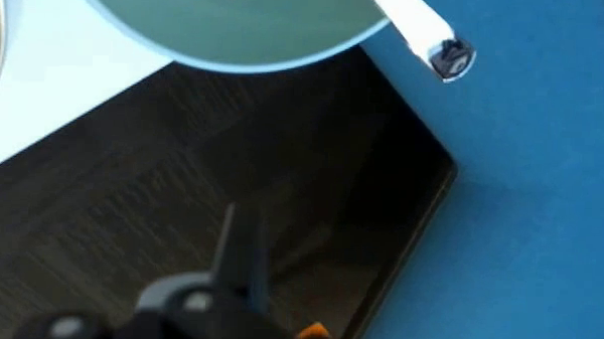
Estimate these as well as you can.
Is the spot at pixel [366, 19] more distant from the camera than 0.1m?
Yes

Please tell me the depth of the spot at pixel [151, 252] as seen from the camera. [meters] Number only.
1.25

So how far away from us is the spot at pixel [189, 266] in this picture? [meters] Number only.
1.30

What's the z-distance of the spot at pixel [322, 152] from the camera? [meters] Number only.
1.26

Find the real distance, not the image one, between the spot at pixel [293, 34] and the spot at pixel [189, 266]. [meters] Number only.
1.06

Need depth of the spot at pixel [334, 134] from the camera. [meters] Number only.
1.25

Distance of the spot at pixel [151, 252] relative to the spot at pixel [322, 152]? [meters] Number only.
0.33

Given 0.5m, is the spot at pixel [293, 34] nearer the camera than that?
Yes

